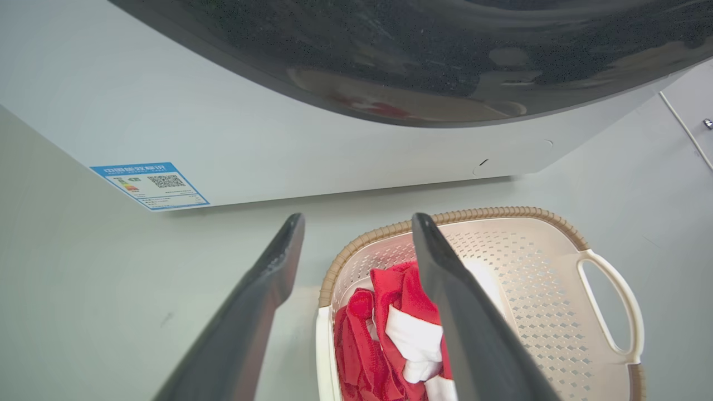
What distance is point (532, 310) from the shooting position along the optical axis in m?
0.310

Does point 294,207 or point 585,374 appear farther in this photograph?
point 294,207

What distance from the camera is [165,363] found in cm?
28.7

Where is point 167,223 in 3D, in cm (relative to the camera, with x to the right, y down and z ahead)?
(-24.1, 1.4, 34.2)

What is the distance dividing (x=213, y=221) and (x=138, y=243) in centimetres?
8.7

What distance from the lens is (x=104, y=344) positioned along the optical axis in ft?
0.930

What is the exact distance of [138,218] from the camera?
33.4 cm

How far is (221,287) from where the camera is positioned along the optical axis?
0.329 metres

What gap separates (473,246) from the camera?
337 millimetres

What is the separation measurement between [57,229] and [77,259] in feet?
0.152

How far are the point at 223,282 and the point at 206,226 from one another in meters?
0.078

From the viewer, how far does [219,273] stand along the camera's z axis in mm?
335

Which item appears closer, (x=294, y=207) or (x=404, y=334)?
(x=404, y=334)

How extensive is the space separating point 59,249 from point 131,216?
8.2 cm

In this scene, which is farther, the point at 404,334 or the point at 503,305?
the point at 503,305

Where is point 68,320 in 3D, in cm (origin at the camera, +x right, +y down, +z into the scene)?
(-31.7, 11.9, 28.1)

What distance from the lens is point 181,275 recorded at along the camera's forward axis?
325 millimetres

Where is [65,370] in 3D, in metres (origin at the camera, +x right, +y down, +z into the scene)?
(-0.307, 0.167, 0.265)

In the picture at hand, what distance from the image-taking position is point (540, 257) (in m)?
0.294

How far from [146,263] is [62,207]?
0.125 m

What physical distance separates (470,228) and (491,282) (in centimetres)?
9.9
